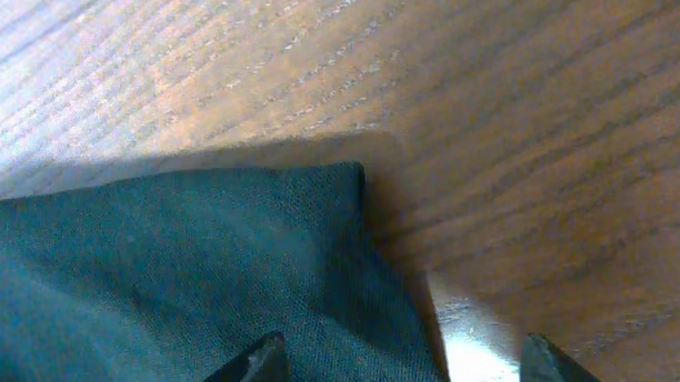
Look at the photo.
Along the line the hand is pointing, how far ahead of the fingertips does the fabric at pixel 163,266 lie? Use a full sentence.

Measured along the approach axis, the fingertips are short of the fabric at pixel 163,266 by 35 mm.

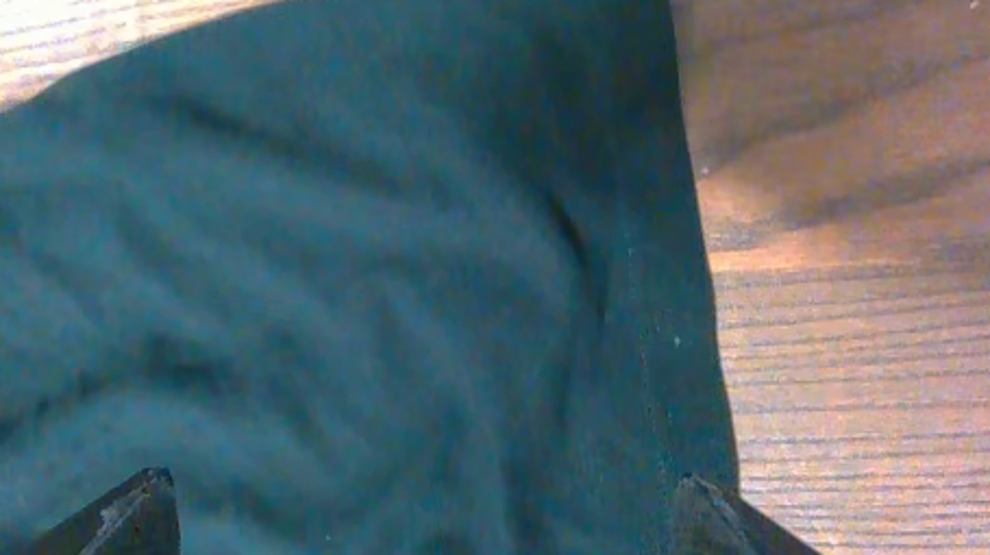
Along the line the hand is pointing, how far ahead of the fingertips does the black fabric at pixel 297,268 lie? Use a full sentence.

Measured along the approach axis, the fingertips are short of the black fabric at pixel 297,268 by 134 mm.

